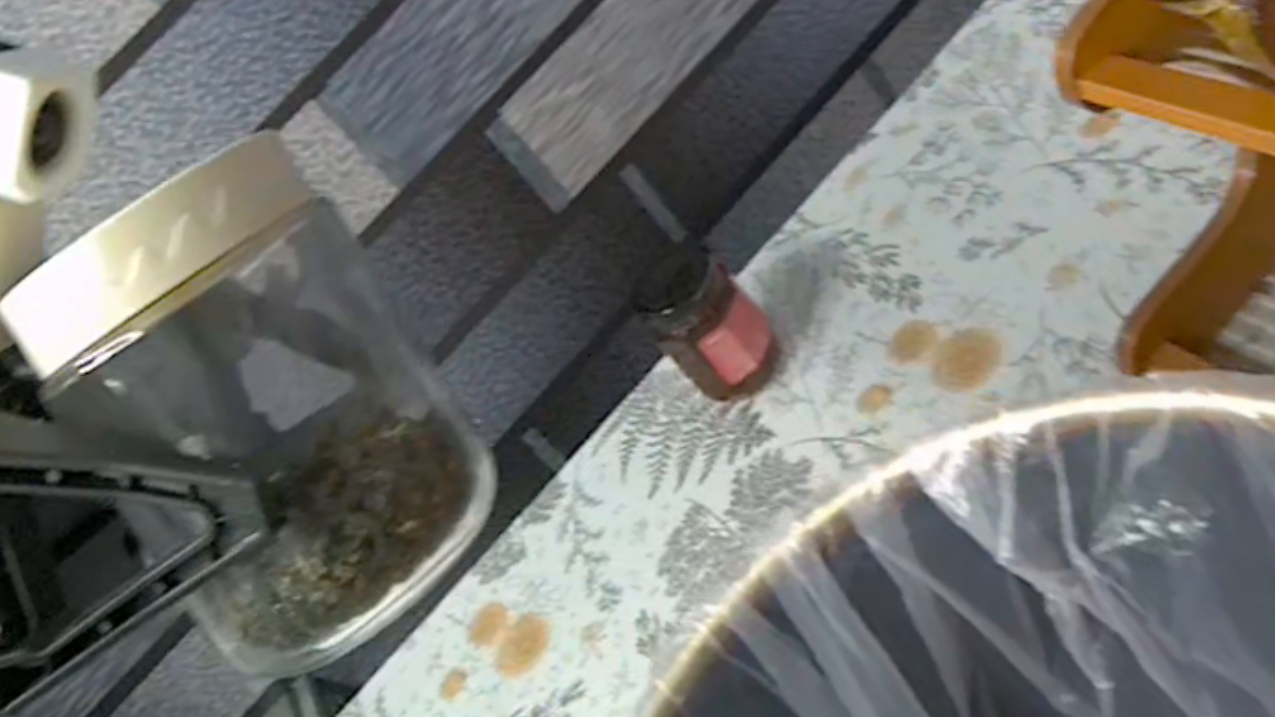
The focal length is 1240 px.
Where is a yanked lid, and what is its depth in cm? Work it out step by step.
Position in the image: (162, 249)
Edge pixels: (18, 344), (293, 166)
Size in the image = √((293 - 18)² + (344 - 166)²) = 328 px
True size ≈ 7.6 cm
Distance from the camera = focal length × true size / size in the image = 1240 × 7.6 / 328 = 28.7 cm
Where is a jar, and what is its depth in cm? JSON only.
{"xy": [336, 364], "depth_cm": 32.2}
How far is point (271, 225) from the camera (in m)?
0.312
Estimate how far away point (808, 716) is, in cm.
30.3
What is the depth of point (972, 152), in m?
0.775
